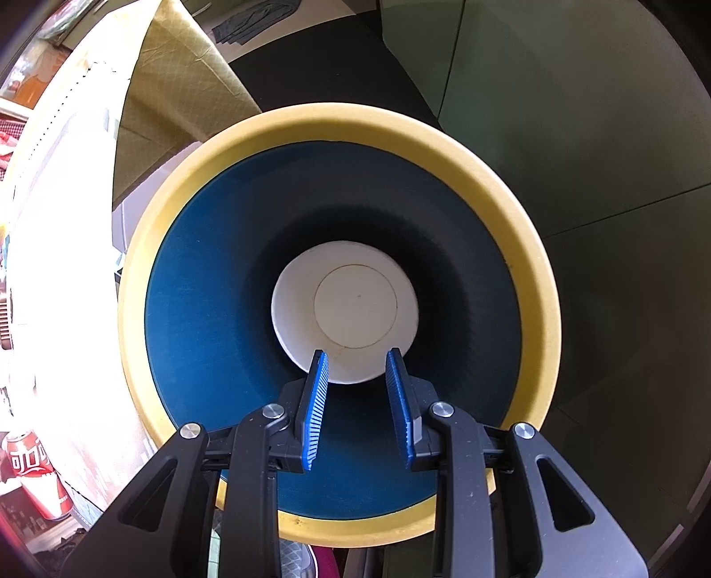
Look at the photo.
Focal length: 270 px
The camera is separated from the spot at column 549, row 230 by 392 millimeters.
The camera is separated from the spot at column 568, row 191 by 300 millimeters.
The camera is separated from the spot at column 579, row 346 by 385 millimeters.
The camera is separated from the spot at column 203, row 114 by 266 millimeters.
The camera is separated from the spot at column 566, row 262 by 370 millimeters.
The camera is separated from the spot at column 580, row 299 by 355 millimeters.
